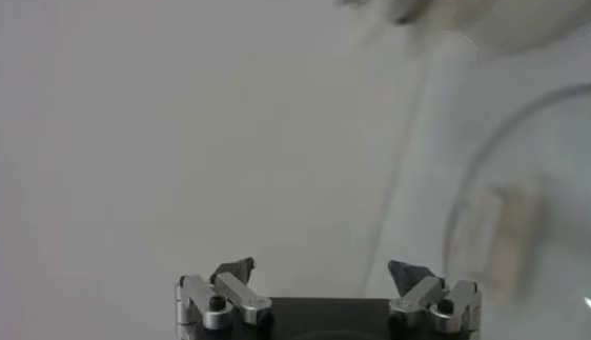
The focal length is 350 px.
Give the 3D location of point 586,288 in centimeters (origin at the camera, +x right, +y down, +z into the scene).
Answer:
(23.4, 9.6, 26.4)

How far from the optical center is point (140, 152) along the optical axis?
68.1 cm

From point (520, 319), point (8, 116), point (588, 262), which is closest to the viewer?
point (588, 262)

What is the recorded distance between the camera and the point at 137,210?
2.269ft

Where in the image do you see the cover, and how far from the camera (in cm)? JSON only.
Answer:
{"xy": [559, 206], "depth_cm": 30.3}

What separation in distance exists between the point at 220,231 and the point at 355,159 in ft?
1.018

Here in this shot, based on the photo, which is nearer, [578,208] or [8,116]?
[578,208]

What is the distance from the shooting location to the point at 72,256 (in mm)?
694

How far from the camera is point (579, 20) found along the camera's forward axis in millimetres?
305

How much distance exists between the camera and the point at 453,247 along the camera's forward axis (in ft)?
1.482

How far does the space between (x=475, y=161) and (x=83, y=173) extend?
0.686 metres

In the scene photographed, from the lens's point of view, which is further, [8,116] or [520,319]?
[8,116]

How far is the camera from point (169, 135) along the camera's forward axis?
680mm

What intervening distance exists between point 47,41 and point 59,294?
486mm

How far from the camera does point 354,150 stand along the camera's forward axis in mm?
698

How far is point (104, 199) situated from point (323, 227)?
436 mm

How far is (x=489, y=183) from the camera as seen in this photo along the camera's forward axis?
0.404 metres

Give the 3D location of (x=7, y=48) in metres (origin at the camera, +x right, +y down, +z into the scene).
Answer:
(-0.519, -0.218, 0.648)
